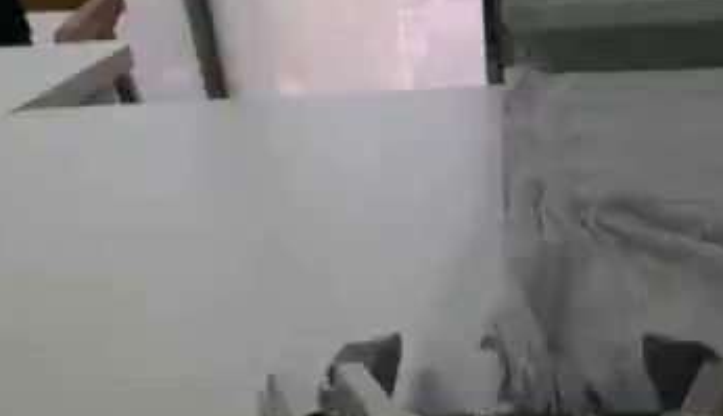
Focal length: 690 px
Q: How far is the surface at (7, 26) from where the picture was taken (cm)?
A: approx. 156cm
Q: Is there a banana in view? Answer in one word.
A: No
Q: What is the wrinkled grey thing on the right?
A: It looks like crumpled fabric or thin plastic sheeting.
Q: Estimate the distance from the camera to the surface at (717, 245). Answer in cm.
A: approx. 27cm
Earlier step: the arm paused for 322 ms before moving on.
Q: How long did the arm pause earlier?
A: 322 ms
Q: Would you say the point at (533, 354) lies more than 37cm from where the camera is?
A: no
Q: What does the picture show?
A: A blurry close view of a plain white surface beside crumpled grey material, with dark gripper tips at the bottom edge.
